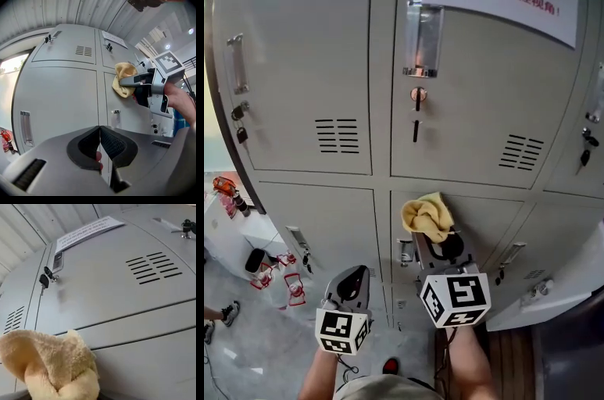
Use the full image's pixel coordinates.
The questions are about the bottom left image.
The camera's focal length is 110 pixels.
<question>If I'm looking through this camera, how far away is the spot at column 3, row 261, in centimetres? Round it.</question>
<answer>123 centimetres</answer>
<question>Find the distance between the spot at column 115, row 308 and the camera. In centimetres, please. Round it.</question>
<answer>14 centimetres</answer>
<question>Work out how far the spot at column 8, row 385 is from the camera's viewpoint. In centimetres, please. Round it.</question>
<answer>10 centimetres</answer>
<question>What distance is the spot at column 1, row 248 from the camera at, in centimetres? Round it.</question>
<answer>110 centimetres</answer>
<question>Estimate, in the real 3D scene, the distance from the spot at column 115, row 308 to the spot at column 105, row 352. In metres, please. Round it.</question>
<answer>0.06 metres</answer>
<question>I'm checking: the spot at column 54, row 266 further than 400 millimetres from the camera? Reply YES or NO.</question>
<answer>NO</answer>
